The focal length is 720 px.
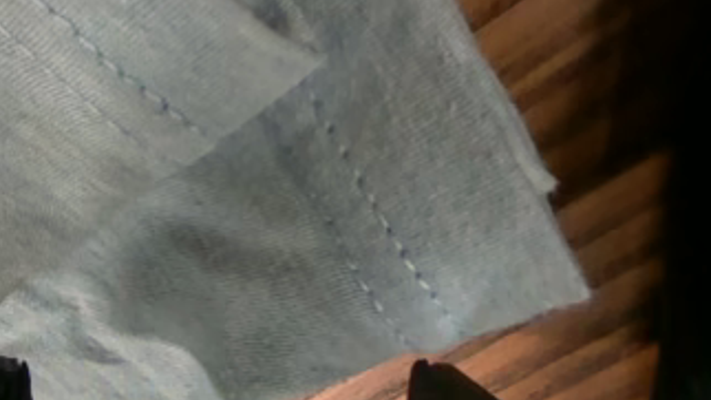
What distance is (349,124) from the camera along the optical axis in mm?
94

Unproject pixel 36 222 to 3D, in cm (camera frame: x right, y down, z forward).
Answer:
(-4.7, 0.4, 9.9)

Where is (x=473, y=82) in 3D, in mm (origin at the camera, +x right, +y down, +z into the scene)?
(14, -15, 93)

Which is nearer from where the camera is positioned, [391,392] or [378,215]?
[378,215]

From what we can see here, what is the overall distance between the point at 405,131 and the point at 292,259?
0.080 feet

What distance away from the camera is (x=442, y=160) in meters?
0.10

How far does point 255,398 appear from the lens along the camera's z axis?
0.12 meters

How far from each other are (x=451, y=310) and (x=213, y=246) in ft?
0.12

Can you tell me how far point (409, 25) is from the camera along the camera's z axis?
0.09 meters

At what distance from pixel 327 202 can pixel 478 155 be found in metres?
0.02

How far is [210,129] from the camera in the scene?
0.09 meters

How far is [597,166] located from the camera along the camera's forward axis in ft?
0.33

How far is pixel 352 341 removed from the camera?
111 millimetres

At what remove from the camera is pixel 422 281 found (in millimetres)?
105

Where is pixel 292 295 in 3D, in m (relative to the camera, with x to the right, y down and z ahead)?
(-0.009, 0.014, 0.106)

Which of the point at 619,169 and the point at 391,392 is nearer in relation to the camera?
the point at 619,169

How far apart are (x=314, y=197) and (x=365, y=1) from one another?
0.03 meters

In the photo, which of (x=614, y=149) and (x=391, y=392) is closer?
(x=614, y=149)

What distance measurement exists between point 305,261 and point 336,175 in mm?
14

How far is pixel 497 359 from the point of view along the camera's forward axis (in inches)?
4.66

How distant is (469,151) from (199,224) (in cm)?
3.8
